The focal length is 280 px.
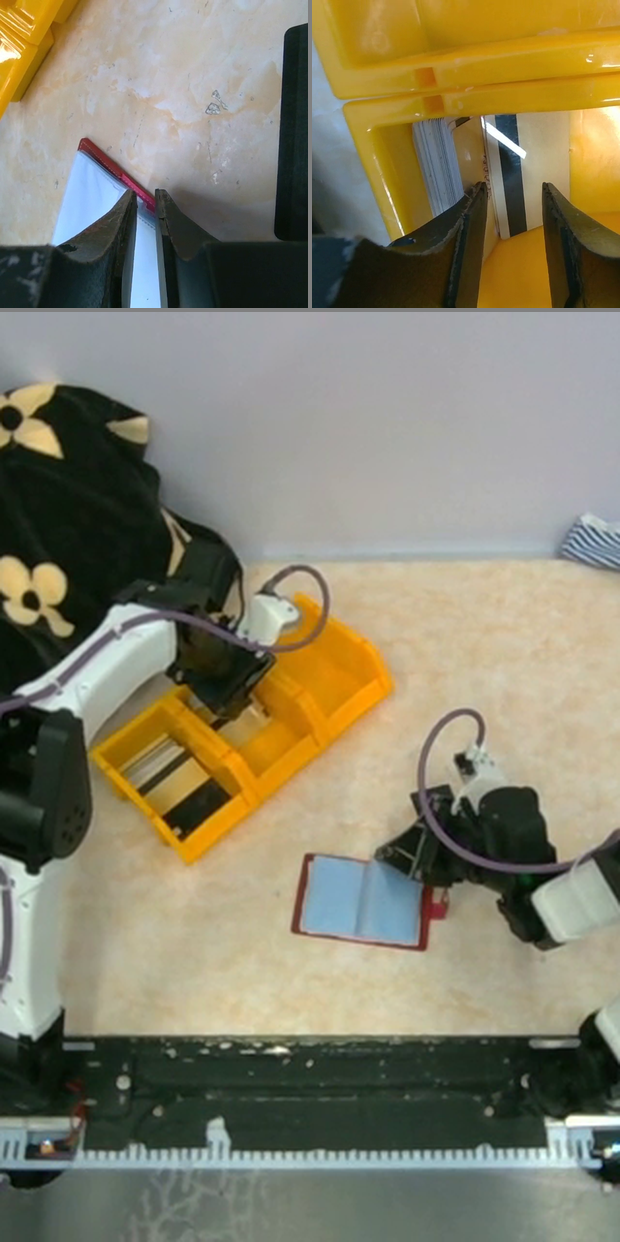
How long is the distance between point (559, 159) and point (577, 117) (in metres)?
0.028

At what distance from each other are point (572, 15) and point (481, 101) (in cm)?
8.5

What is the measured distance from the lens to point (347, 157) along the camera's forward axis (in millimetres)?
214

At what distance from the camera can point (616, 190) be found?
6.79 inches

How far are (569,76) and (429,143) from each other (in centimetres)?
7.0

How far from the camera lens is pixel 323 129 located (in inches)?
8.20

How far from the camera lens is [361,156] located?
0.116 metres

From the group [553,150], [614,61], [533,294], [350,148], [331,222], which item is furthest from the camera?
[331,222]

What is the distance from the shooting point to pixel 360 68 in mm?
101

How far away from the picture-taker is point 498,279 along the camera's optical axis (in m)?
0.154

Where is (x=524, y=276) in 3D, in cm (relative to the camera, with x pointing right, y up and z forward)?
(3.3, -6.8, 15.1)

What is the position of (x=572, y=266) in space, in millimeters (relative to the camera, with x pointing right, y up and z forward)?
(28, -29, 68)

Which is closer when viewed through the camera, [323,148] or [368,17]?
[368,17]

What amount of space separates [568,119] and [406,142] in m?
0.094

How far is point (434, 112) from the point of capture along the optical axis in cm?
10.3

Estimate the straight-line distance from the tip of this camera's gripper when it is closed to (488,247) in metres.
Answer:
0.047

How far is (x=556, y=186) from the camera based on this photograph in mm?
175

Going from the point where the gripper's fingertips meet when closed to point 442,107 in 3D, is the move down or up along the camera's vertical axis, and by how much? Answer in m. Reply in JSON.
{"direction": "up", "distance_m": 0.036}

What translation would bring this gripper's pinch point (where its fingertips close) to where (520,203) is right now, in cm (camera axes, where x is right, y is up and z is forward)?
(0.8, -1.2, 2.5)

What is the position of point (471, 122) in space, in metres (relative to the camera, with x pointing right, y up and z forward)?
(0.003, 0.017, 0.150)

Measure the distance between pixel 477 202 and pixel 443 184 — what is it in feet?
0.096

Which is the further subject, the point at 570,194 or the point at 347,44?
the point at 570,194

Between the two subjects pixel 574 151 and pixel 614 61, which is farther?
pixel 574 151

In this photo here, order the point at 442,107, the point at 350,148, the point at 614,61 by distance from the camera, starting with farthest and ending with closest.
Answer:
the point at 350,148 → the point at 442,107 → the point at 614,61

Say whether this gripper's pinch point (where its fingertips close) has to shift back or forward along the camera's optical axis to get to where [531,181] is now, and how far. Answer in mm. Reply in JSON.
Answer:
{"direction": "forward", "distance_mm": 22}

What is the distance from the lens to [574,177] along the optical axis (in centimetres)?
17.6

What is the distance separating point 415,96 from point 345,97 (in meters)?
0.025
